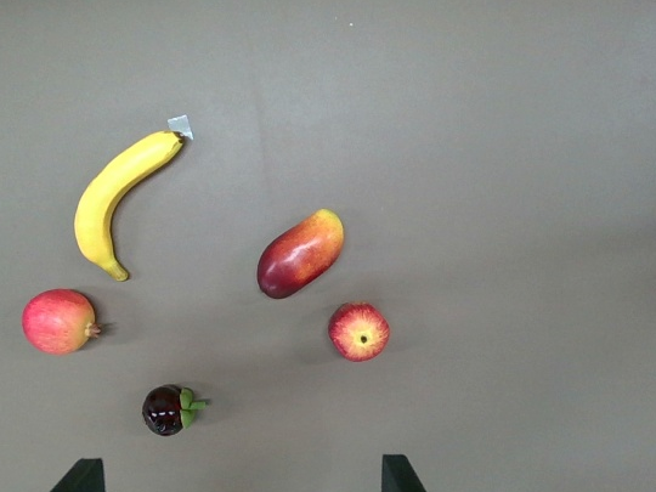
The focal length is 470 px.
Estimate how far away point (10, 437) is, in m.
0.622
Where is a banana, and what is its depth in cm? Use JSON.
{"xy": [154, 151], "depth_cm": 52.4}
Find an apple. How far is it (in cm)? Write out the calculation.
Location: (360, 332)
Endpoints: (337, 310), (380, 353)
Size in pixels = √((380 − 337)² + (353 − 310)²) = 61 px
Physical size ≈ 6.9 cm
Depth = focal length × physical size / size in pixels = 470 × 6.9 / 61 = 53.2 cm
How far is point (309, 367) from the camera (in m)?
0.604
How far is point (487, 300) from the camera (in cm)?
58.7
